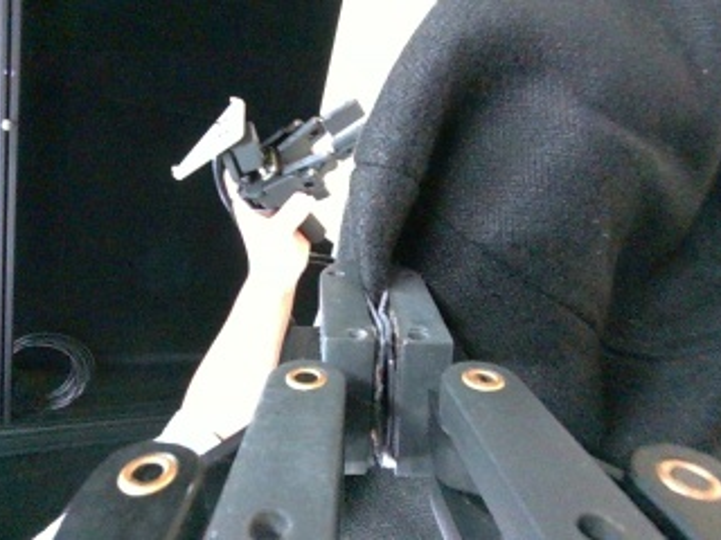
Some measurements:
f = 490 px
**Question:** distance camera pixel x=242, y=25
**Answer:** ~1.134 m

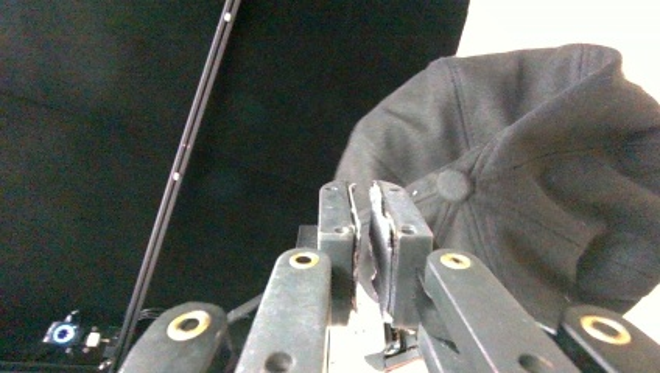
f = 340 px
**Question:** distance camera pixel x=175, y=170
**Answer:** ~1.079 m

